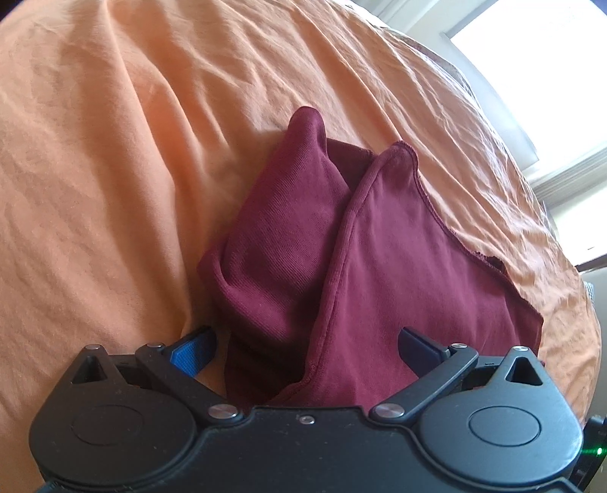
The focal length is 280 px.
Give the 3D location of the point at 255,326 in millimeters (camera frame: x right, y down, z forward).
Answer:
(-23, 27, 122)

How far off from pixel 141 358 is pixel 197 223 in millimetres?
79

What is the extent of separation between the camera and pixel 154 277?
4.44 inches

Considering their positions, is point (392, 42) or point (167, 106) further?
point (392, 42)

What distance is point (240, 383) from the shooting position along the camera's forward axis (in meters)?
0.13

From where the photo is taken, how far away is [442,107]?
36.6cm

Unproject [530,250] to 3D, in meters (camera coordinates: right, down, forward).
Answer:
(0.479, -0.030, 0.475)

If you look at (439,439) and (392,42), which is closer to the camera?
(439,439)

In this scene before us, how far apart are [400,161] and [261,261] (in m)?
0.16

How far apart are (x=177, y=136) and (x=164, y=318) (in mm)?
102

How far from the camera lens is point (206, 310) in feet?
0.43

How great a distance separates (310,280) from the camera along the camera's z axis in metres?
0.15

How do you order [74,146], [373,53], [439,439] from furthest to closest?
1. [373,53]
2. [74,146]
3. [439,439]

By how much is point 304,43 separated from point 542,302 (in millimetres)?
618

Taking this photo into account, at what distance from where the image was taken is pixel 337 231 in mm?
178

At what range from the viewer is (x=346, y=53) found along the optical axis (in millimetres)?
290

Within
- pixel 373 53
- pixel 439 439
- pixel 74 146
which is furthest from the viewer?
pixel 373 53

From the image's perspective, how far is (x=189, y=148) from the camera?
0.469ft

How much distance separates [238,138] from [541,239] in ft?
2.44

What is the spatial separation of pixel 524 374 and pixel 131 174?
0.18m

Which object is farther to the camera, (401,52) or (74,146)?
(401,52)

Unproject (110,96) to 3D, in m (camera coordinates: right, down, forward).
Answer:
(-0.108, -0.092, 0.108)

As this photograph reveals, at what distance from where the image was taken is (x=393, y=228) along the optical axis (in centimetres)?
22.5
